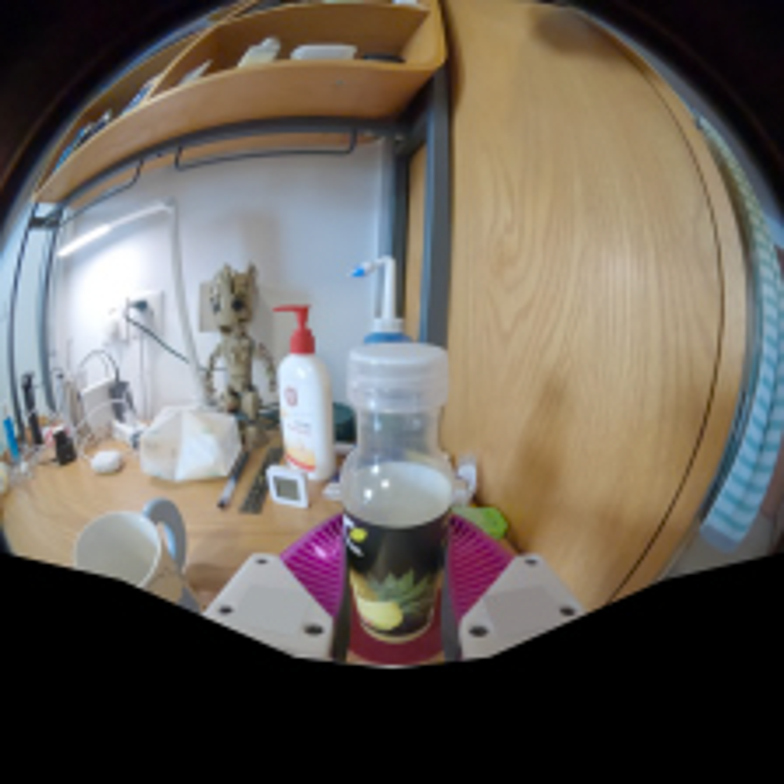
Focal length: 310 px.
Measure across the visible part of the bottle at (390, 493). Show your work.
True size ≈ 3.9 cm
Opposite edges: (341, 493), (449, 493)
Apparent size = 449 − 341 = 108 px
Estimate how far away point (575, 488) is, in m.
0.18
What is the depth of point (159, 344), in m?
0.44
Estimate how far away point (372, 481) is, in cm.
10.0
